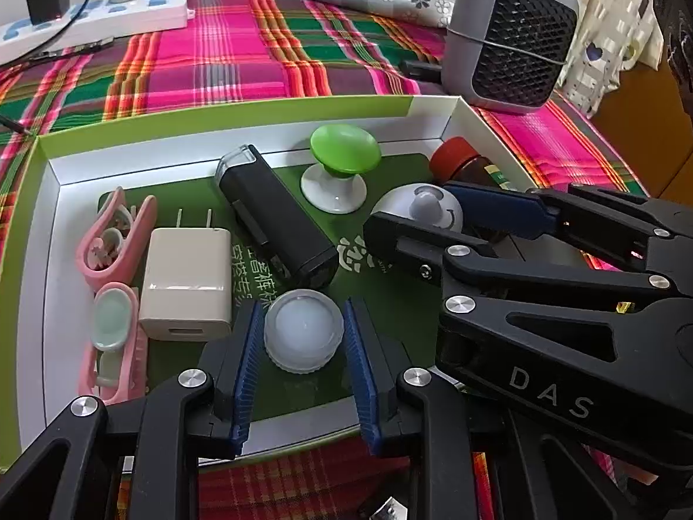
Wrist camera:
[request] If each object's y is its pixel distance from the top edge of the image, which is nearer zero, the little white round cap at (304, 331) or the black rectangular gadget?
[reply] the black rectangular gadget
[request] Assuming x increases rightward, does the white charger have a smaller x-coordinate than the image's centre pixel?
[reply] yes
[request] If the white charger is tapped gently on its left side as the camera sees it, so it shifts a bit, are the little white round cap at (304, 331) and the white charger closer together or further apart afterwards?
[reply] closer together
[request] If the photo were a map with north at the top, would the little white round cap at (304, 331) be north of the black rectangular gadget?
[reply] no
